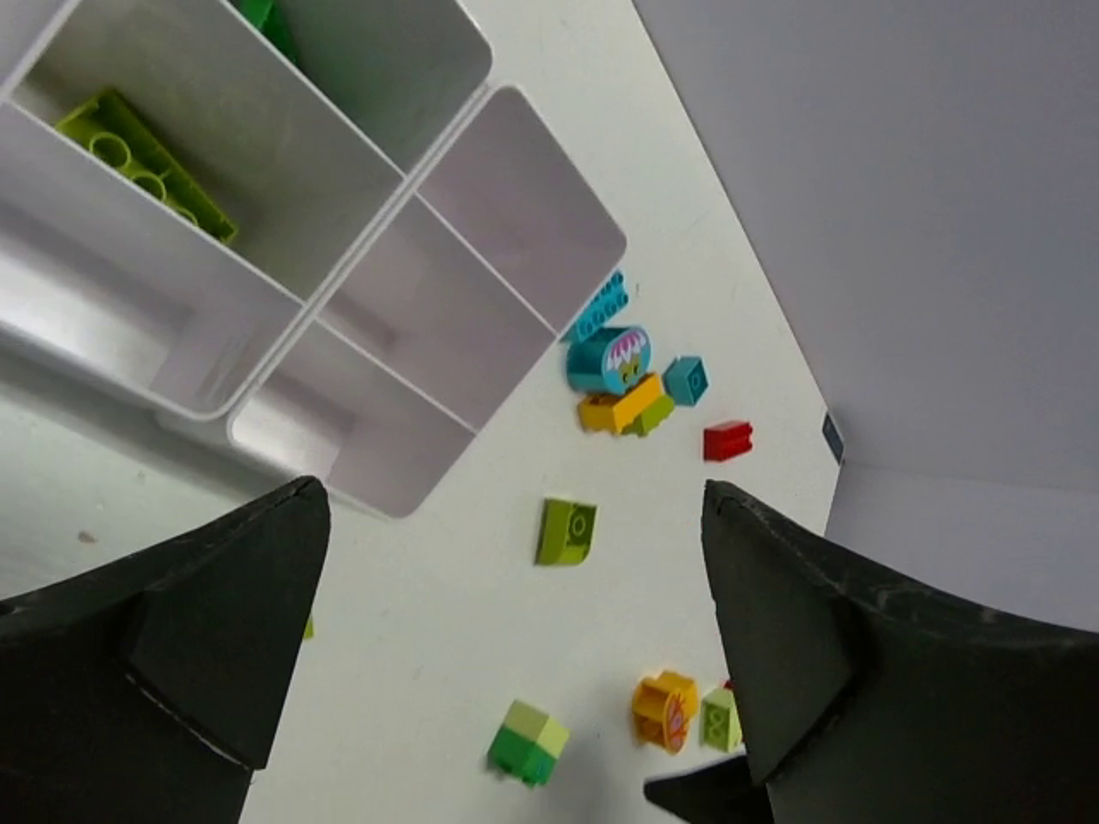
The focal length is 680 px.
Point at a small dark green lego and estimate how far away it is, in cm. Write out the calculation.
Position in the image: (567, 519)
Edges: (562, 563), (571, 502)
Size in the image = √((571 − 562)² + (563 − 502)²) = 62 px
Real size ≈ 4.3 cm
Depth = focal length × real size ÷ size in the image = 680 × 4.3 ÷ 62 = 47.2 cm
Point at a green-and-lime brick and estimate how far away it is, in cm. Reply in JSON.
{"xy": [718, 725], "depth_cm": 67.9}
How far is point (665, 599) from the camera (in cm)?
61.5
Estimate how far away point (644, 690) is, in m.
0.587
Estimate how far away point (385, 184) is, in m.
0.229
